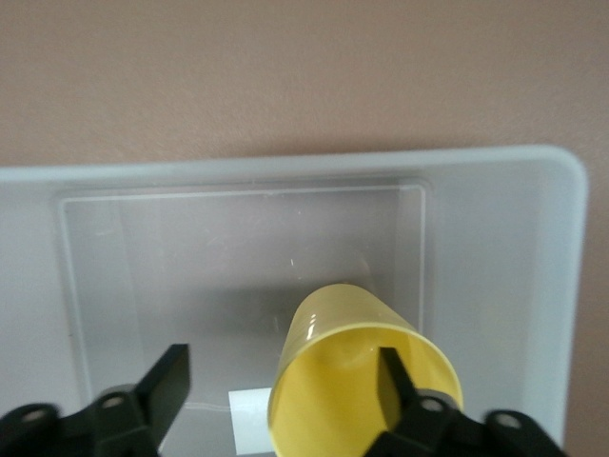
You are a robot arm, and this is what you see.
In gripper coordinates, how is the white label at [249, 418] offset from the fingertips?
left 2.7 centimetres, down 6.2 centimetres, forward 6.4 centimetres
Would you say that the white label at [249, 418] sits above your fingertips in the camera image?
no
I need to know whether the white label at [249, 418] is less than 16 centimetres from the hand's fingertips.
yes
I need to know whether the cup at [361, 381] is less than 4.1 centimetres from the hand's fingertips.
no
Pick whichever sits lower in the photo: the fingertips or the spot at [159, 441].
the spot at [159, 441]
